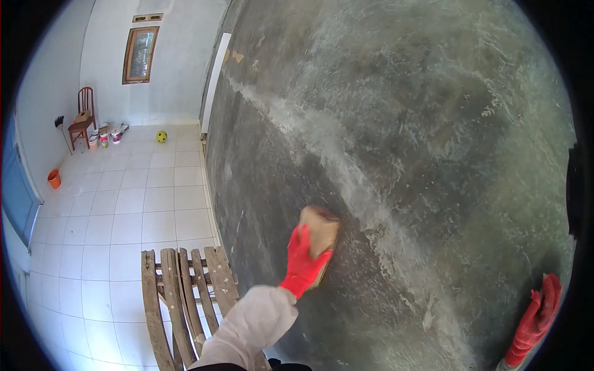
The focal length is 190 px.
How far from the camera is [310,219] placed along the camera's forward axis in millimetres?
439

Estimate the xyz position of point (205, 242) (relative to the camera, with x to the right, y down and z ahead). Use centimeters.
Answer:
(-89.2, 52.7, 176.8)

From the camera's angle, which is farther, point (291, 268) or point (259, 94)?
point (259, 94)

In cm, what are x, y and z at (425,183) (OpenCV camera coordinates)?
(21.5, -1.3, 25.1)

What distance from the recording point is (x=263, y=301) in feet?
1.167

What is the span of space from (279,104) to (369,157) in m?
0.410

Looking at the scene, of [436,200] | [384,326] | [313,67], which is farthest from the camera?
[313,67]

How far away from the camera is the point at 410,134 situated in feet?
0.867

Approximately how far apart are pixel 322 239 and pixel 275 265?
0.376 m

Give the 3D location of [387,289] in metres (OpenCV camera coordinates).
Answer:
(0.192, 0.198, 0.311)

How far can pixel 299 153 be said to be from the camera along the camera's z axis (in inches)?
21.18

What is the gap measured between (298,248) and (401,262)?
0.804 ft

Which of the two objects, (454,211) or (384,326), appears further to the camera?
(384,326)

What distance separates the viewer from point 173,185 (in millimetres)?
2085

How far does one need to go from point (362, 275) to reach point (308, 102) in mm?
463

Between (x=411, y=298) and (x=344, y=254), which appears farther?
(x=344, y=254)

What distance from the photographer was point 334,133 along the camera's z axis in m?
0.418

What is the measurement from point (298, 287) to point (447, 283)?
0.320 meters

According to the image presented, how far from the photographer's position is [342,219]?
0.414 m

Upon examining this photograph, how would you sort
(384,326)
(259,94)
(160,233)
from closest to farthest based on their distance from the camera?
(384,326), (259,94), (160,233)

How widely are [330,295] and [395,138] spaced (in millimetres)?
416

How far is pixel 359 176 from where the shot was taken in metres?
0.370

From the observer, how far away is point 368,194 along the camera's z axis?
352 millimetres
